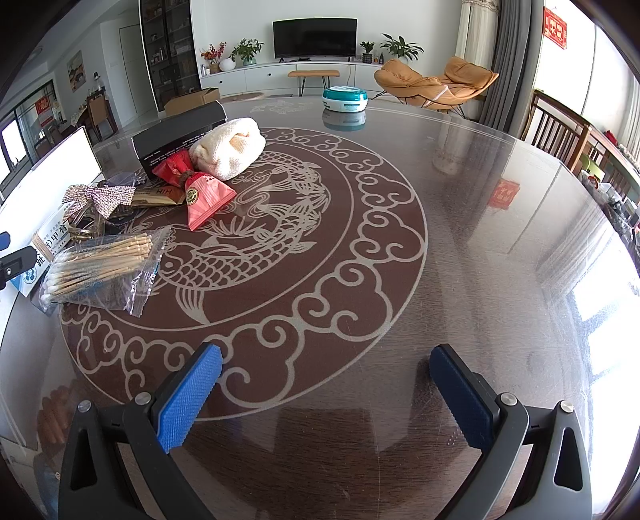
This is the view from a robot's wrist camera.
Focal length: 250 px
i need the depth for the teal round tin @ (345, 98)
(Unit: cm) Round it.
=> roughly 31 centimetres
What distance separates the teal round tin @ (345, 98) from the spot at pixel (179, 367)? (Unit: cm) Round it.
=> roughly 39 centimetres
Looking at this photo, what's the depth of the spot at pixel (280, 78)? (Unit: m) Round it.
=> roughly 2.01 metres
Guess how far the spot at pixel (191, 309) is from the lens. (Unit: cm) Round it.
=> roughly 13 centimetres
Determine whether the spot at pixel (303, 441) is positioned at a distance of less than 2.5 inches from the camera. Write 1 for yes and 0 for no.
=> 0
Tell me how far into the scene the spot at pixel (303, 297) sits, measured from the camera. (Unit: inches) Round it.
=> roughly 5 inches
